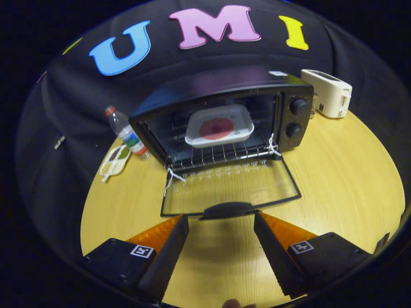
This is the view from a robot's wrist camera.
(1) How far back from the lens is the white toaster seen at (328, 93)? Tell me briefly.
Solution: Estimated at 0.285 m.
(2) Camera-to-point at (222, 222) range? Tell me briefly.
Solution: Roughly 0.234 m from the viewpoint.
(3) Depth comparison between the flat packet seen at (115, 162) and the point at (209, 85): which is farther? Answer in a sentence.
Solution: I think the flat packet seen at (115, 162).
